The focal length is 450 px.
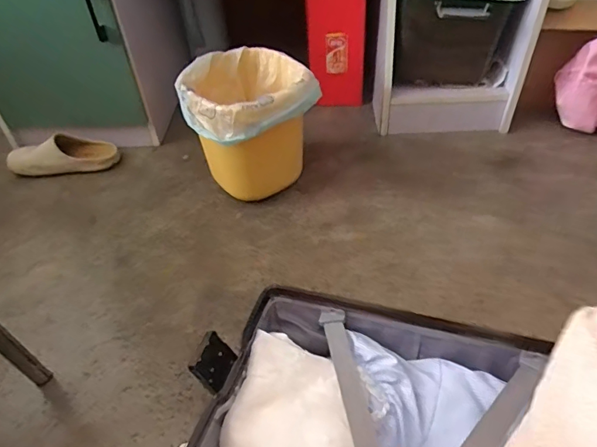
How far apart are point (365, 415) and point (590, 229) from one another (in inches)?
21.83

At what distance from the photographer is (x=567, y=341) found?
36.6cm

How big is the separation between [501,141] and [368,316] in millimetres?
627

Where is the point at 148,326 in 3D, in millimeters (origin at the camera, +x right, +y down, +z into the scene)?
(-236, 162, 711)

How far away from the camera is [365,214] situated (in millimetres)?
835

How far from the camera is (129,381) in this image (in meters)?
0.64

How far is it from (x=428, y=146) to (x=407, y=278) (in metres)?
0.38

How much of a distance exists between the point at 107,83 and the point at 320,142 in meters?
0.93

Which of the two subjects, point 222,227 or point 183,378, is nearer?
point 183,378

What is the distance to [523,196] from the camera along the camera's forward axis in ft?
2.82

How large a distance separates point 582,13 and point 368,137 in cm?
47.4

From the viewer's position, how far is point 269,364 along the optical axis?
52.8 centimetres

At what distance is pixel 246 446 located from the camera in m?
0.48

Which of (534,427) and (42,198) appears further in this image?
(42,198)

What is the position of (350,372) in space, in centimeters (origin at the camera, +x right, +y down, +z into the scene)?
(6.0, 17.3, 52.5)

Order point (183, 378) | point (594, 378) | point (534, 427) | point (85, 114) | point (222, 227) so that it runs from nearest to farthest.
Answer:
1. point (594, 378)
2. point (534, 427)
3. point (183, 378)
4. point (222, 227)
5. point (85, 114)

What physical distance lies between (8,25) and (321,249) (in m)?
0.99

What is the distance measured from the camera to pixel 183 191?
39.00 inches

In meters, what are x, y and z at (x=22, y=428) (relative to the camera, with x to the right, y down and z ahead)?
(-0.376, 0.280, 0.615)

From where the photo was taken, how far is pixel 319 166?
0.96 meters

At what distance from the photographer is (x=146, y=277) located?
786mm

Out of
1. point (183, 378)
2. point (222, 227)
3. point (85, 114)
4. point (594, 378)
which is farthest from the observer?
point (85, 114)

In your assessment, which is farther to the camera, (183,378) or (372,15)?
(372,15)
